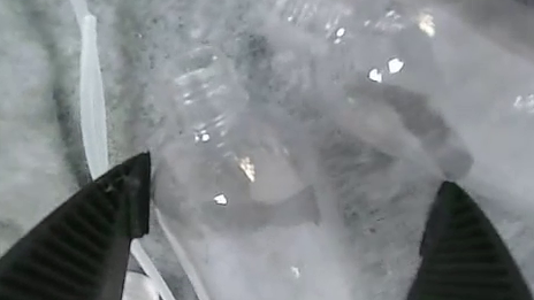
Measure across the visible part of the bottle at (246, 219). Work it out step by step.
True size ~ 4.6 cm
Endpoints: (176, 253), (325, 181)
Apparent size = sqrt((325 - 176)**2 + (253 - 181)**2) = 165 px
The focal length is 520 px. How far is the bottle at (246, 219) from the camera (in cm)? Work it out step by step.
Depth = focal length * true size / apparent size = 520 * 4.6 / 165 = 14.5 cm
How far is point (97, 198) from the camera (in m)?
0.110
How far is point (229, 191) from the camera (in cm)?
13.5
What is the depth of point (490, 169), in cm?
14.8
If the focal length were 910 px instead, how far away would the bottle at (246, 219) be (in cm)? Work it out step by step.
Depth = focal length * true size / apparent size = 910 * 4.6 / 165 = 25.4 cm
